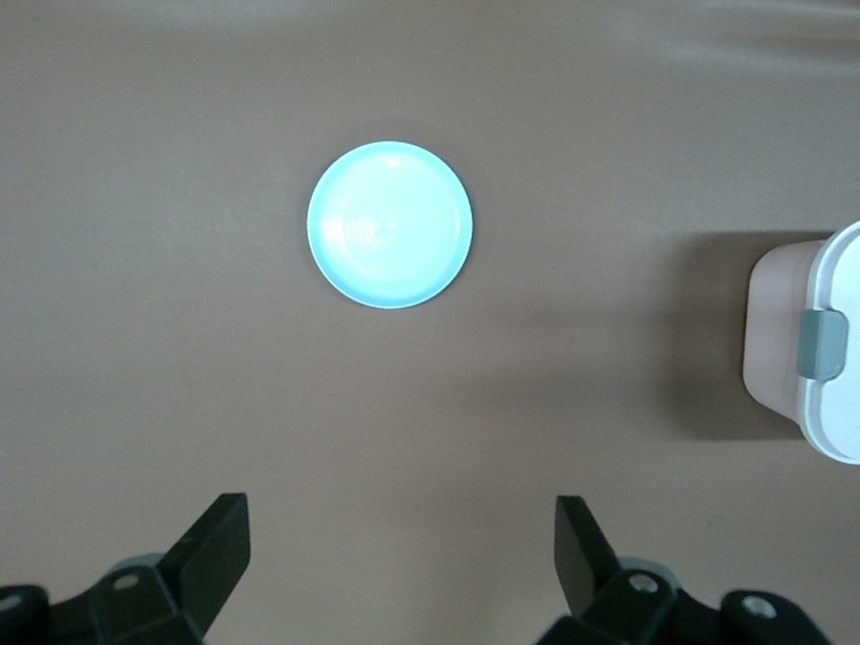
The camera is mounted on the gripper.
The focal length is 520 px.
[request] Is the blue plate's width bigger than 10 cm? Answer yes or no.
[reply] yes
